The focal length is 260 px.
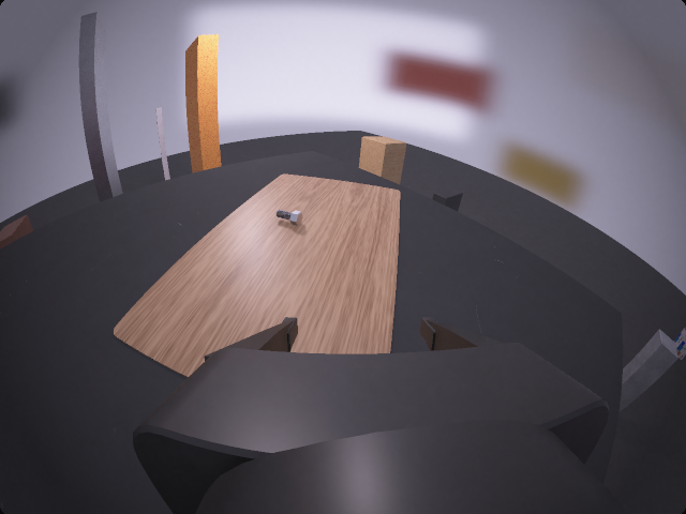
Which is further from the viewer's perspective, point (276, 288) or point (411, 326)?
point (276, 288)

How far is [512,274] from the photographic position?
1.073ft

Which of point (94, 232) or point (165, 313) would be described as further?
point (94, 232)

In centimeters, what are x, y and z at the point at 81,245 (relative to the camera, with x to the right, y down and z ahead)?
(-44.4, -1.9, 29.4)

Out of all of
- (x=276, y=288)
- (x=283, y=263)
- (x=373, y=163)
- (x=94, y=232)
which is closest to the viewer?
(x=276, y=288)

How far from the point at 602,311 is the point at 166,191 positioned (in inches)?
33.56

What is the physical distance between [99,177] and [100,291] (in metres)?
1.376

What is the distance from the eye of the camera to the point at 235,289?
26.2cm

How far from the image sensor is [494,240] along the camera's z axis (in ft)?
1.330

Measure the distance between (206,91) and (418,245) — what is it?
1733 mm

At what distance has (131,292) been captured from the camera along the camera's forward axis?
236 mm

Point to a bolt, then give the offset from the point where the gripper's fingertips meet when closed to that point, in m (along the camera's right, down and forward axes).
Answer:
(294,216), offset (-0.080, -0.101, 0.212)

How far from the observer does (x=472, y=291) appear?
291mm

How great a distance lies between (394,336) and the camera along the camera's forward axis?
23.2 cm

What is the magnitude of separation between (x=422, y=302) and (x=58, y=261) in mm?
554

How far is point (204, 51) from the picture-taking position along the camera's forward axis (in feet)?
3.771

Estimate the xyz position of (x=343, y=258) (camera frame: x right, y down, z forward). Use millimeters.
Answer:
(1, 2, 323)

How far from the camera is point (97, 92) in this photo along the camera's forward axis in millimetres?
763
